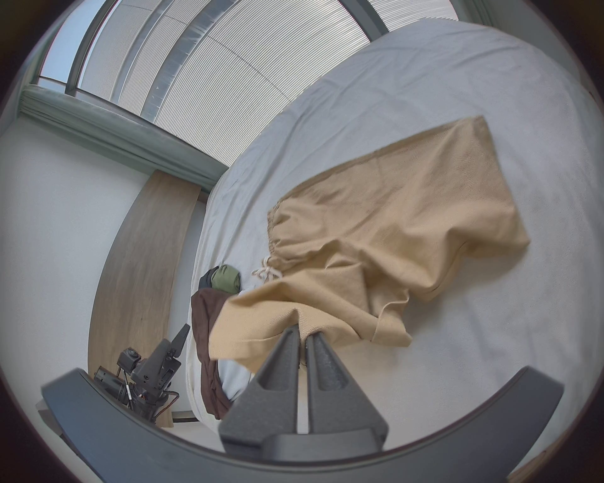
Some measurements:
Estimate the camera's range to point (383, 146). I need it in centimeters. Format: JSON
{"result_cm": 25.4}
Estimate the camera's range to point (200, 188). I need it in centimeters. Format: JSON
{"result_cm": 109.2}
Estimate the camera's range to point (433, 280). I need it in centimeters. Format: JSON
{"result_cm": 12.2}
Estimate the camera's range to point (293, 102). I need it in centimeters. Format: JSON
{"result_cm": 70.1}
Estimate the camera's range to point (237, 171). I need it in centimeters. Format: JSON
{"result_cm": 83.6}
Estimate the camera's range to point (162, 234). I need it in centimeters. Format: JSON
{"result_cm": 78.1}
